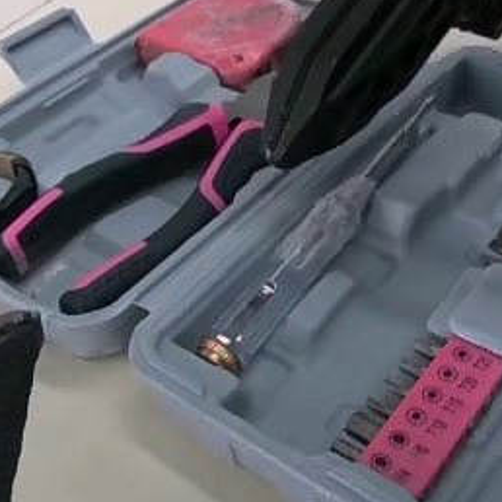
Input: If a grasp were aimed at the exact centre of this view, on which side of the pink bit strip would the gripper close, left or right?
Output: left
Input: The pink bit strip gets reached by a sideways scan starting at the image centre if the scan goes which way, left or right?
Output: right
